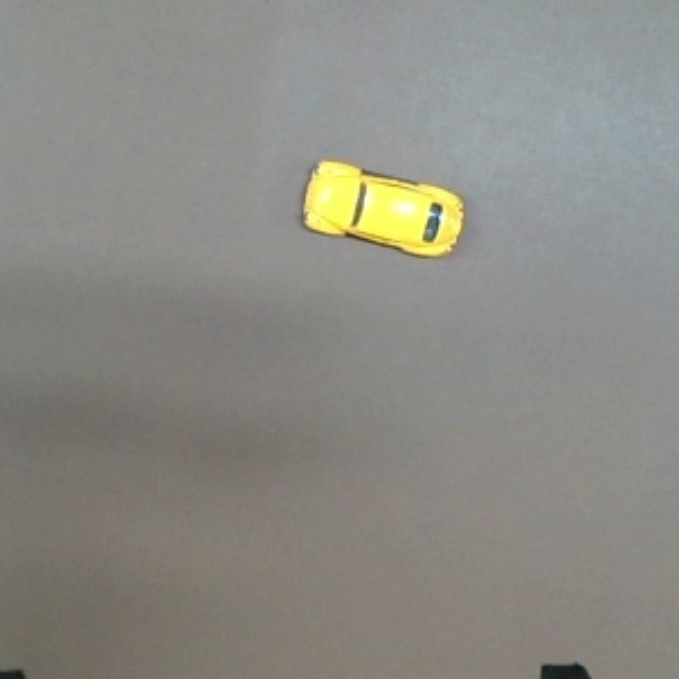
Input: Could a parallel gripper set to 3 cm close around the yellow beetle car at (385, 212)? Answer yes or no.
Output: No.
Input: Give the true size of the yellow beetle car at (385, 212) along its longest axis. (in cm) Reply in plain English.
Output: It comes to about 10.5 cm.
